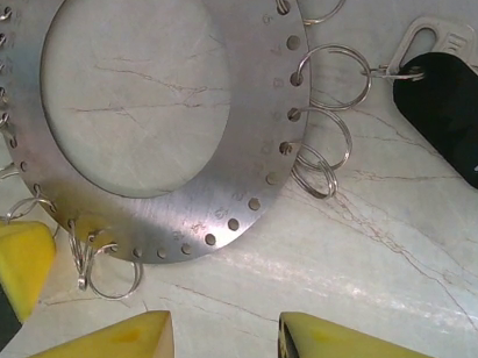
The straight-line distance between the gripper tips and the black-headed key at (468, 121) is 0.094 meters.
